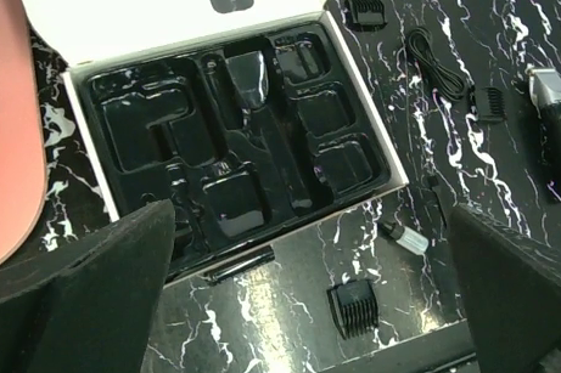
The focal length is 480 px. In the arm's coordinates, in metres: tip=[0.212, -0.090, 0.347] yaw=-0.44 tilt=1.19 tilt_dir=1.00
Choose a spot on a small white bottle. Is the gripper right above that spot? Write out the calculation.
Small white bottle: pixel (405, 238)
Going straight down, the gripper lands at: (211, 264)
Offset right in the image ≈ 0.210 m
Offset up in the image ≈ 0.035 m
Image right, in the arm's axes = (cos(yaw), sin(yaw)) = (cos(-0.44), sin(-0.44)) = (0.905, -0.426)
Image up, in the arm's axes = (-sin(yaw), cos(yaw)) = (0.426, 0.905)
Move = offset right · image right + offset up · image up = 0.210 · (0.905, -0.426) + 0.035 · (0.426, 0.905) = (0.205, -0.058) m
Target = tip + move = (0.212, -0.090) + (0.205, -0.058) = (0.417, -0.148) m
Distance to move = √(0.205² + (-0.058)²) = 0.213 m
Lined up (within 0.02 m)? 0.213 ≥ 0.02, so no
